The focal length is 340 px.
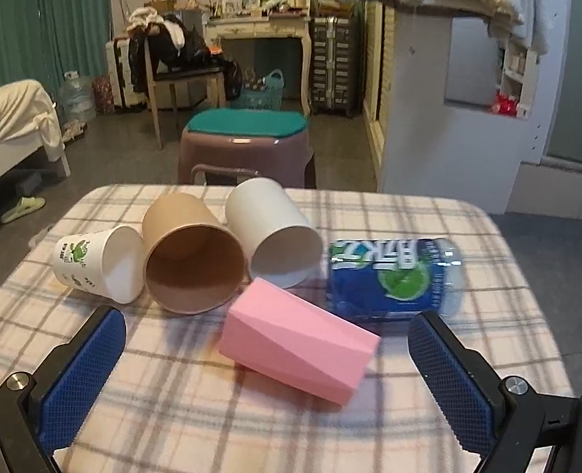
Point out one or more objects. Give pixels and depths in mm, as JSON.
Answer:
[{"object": "checked tablecloth", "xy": [213, 420], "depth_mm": 211}, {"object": "pink cup", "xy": [299, 351], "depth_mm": 205}]

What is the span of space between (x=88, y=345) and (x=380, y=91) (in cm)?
203.8

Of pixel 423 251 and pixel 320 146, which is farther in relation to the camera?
pixel 320 146

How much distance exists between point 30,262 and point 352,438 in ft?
1.291

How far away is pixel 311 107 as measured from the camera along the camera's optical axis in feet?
7.574

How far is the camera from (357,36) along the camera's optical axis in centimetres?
200.8

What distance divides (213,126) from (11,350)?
2.308 feet

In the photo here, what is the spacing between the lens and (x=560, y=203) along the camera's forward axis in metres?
1.257

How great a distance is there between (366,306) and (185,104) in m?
2.619

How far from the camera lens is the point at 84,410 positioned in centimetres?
7.2

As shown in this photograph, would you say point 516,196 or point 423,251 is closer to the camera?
point 423,251

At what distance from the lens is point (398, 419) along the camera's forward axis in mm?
210

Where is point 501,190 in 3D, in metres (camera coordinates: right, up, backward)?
(0.913, 0.179, -1.257)

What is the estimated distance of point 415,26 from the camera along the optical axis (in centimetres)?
92.9

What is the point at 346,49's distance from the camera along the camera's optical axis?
199.9cm

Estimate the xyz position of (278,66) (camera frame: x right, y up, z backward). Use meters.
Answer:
(-0.077, 1.253, -2.296)

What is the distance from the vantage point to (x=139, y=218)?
40.4 cm
